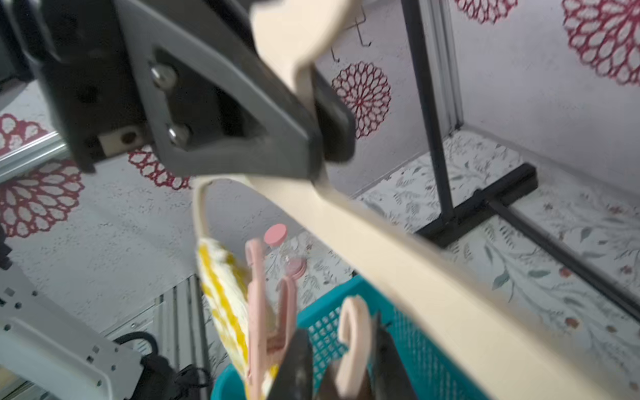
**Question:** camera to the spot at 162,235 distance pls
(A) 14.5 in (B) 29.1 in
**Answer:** (B)

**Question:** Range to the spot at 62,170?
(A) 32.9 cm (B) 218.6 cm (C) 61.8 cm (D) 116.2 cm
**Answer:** (C)

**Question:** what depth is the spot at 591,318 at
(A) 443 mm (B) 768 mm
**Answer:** (A)

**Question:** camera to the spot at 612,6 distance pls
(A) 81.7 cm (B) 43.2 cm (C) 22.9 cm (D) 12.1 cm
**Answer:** (B)

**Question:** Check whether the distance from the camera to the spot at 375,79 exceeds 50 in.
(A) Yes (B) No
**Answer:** (B)

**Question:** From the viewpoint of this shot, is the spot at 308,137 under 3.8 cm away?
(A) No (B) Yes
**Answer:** (A)

